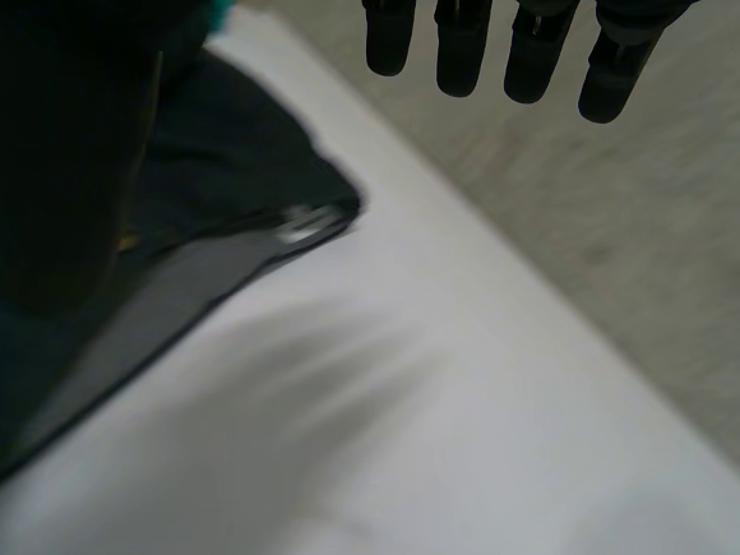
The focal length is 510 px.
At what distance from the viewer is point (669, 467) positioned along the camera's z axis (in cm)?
47.5

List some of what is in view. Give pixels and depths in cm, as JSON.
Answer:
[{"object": "garment", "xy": [237, 161], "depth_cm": 34.1}]

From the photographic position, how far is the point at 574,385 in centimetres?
47.9

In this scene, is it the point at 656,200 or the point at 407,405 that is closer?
the point at 407,405

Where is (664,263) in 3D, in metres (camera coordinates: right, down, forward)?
(0.347, -0.017, 0.591)

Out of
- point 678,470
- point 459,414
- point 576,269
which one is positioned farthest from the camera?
point 576,269

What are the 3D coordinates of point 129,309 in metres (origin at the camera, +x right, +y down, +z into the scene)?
(-0.116, 0.015, 0.242)

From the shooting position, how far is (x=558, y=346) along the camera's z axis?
52.5 centimetres

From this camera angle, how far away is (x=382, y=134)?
0.70 metres

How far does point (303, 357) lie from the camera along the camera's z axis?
294mm

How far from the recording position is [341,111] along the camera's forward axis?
675 mm

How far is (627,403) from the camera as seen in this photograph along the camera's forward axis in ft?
1.73

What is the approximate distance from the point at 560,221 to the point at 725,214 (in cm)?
17.5

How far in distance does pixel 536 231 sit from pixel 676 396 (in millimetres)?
261

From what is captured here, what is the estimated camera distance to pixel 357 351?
324 mm

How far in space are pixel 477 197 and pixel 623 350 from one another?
0.27m

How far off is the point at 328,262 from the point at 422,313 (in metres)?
0.09

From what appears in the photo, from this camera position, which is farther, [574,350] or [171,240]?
[574,350]
